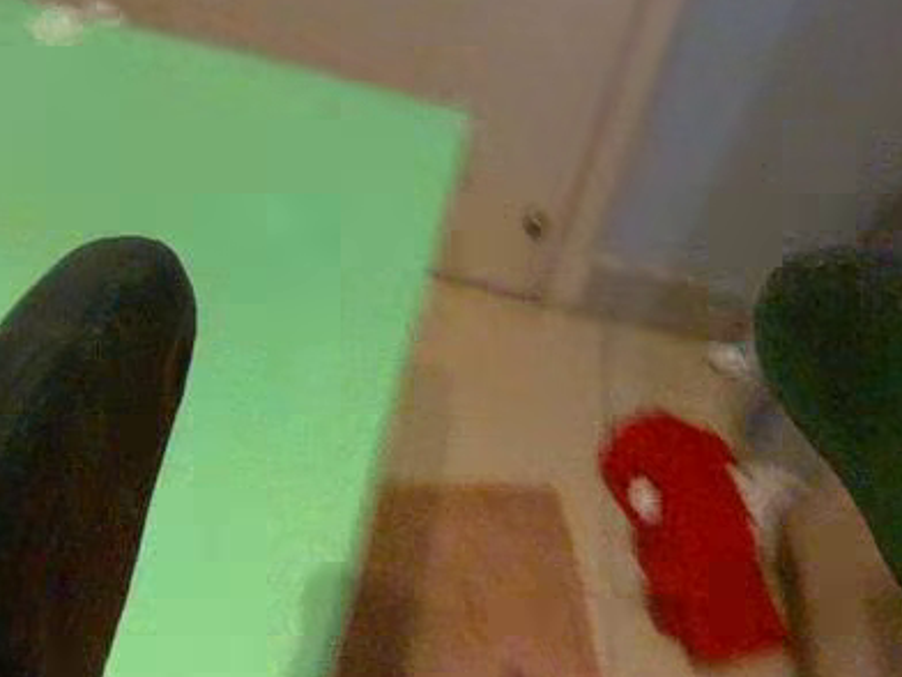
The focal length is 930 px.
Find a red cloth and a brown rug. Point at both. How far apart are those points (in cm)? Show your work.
Red cloth: at (698, 558), depth ≈ 89.7 cm
Brown rug: at (468, 668), depth ≈ 83.7 cm
Difference across the image ≈ 24.0 cm
Depth difference = 89.7 - 83.7 = 6.0 cm
Straight-line distance = √(difference across the image² + depth difference²) = √(24.0² + 6.0²) = 24.7 cm
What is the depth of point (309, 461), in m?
0.331
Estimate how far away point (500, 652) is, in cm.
85.0
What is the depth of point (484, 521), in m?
0.935
